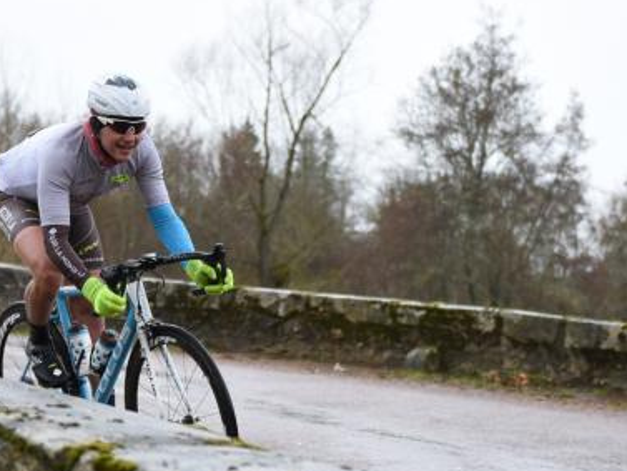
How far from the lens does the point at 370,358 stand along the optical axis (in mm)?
13276

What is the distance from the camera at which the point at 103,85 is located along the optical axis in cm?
553

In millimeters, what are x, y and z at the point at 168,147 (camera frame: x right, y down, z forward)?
(-3830, -2331, 33661)

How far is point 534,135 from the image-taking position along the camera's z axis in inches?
1650

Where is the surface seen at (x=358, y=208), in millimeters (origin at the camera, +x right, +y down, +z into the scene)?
(1362, -820, 40136)

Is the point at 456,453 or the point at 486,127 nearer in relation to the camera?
the point at 456,453

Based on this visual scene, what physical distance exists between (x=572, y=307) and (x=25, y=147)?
36.0 metres

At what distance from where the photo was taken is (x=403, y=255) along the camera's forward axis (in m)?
40.9

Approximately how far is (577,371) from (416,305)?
6.34ft

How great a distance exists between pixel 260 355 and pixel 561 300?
2813 cm

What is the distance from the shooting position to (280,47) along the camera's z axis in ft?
120

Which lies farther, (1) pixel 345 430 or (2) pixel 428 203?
(2) pixel 428 203

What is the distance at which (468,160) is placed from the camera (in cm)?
4138

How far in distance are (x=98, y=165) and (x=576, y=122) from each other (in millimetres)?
38329

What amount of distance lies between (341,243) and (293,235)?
3.10m

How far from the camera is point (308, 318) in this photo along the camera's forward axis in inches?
543

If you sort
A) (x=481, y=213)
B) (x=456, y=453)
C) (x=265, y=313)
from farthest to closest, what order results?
(x=481, y=213), (x=265, y=313), (x=456, y=453)

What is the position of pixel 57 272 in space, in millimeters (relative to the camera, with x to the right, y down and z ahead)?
(-1182, 169, 5825)

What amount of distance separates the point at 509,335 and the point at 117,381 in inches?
281

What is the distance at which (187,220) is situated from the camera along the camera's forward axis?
108ft

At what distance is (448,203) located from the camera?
40651mm

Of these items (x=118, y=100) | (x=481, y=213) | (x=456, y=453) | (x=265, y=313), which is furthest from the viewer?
(x=481, y=213)

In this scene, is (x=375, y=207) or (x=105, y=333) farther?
(x=375, y=207)
